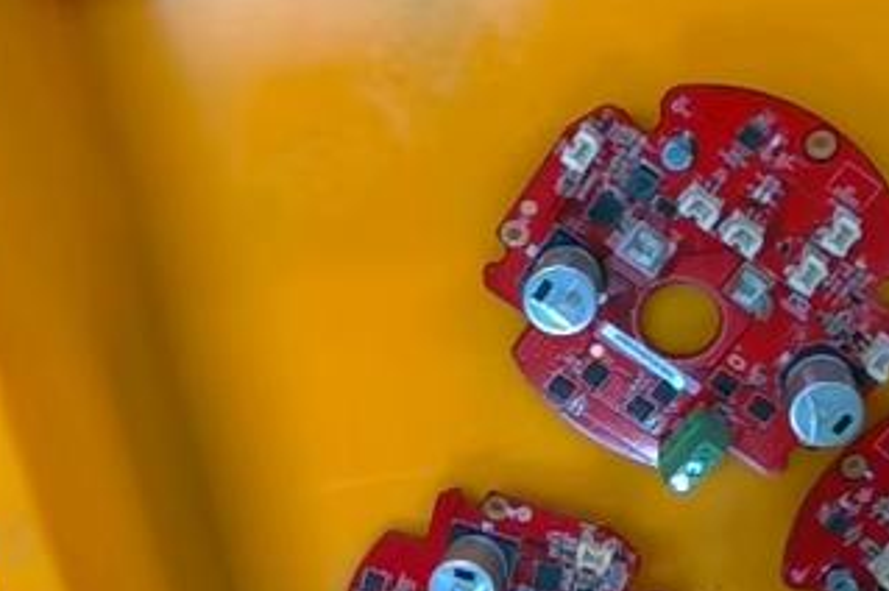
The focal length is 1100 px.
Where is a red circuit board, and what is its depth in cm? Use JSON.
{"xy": [753, 193], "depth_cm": 23.6}
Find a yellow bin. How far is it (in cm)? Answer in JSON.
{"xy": [199, 82], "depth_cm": 24.4}
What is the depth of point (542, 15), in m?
0.24
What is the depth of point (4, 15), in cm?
21.5
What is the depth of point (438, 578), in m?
0.25
